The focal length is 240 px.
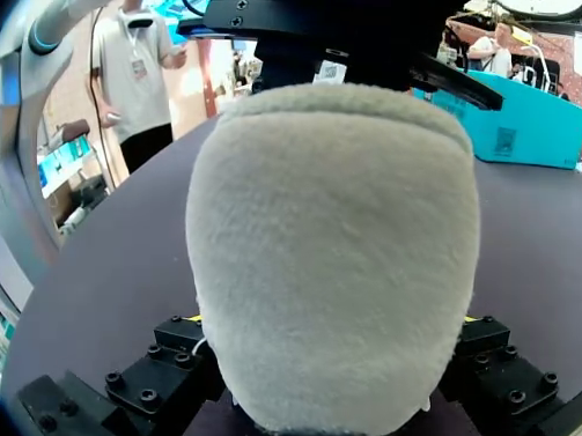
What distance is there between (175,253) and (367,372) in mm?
201

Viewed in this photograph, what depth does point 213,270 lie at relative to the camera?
2.01 inches

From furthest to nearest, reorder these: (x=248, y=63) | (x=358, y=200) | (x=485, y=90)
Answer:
(x=248, y=63) → (x=485, y=90) → (x=358, y=200)

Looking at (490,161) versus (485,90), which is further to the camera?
(490,161)

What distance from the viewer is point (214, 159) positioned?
47mm

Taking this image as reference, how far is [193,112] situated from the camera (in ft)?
12.420

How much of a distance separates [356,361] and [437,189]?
39 mm

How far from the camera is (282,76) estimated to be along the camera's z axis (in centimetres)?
7.8

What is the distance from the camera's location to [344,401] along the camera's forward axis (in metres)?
0.045

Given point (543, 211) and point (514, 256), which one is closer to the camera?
point (514, 256)

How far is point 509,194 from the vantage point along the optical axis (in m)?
0.203

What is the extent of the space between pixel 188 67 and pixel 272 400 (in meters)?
4.620

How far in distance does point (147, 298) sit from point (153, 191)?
21.8cm

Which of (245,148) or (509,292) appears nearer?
(245,148)

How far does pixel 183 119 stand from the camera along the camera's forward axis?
352.4 cm

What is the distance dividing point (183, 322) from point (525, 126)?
0.464m

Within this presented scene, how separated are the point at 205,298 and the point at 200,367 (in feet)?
0.089

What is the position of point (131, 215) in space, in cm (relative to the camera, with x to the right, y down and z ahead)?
(-21.9, -0.3, 28.0)

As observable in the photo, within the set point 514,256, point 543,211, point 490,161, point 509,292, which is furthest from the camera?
point 490,161

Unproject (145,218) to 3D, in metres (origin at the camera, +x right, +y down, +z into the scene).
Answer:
(-0.185, 0.000, 0.267)

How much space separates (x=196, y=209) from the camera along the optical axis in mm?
51

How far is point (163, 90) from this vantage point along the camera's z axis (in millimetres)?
932

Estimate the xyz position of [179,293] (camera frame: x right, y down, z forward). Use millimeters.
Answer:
(-86, 55, 165)
